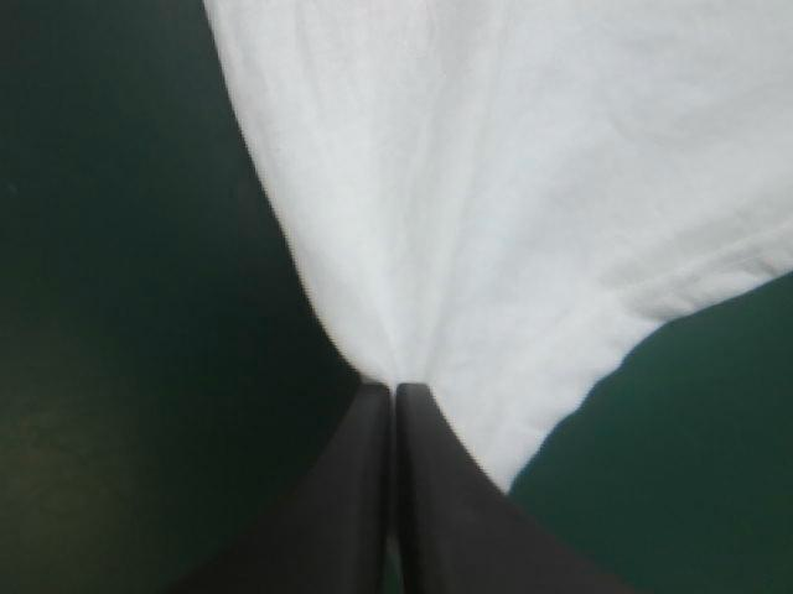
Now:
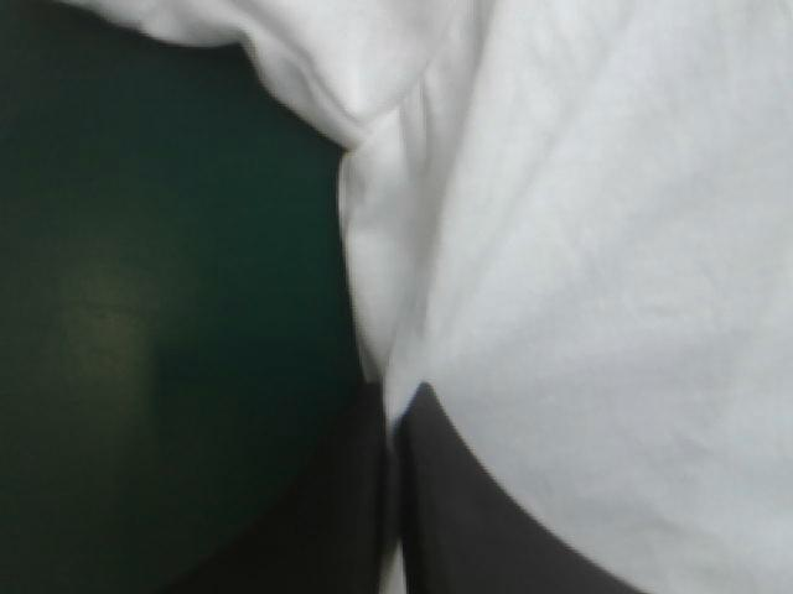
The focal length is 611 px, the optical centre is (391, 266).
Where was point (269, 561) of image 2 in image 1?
on the gripper
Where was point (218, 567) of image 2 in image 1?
on the gripper
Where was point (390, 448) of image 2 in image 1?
on the gripper
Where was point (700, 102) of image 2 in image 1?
out of view
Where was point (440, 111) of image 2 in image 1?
out of view
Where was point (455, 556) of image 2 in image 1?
on the gripper
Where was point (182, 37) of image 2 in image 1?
out of view
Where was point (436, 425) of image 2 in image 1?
on the gripper
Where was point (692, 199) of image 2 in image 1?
out of view
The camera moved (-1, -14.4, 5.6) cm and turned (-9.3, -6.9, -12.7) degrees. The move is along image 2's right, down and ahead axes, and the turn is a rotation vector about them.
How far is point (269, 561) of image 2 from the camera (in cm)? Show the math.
In image 1: it moves with the camera, so can't triangulate
Estimated depth ≈ 6.3 cm
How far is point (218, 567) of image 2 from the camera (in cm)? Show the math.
In image 1: it moves with the camera, so can't triangulate
Estimated depth ≈ 6.2 cm
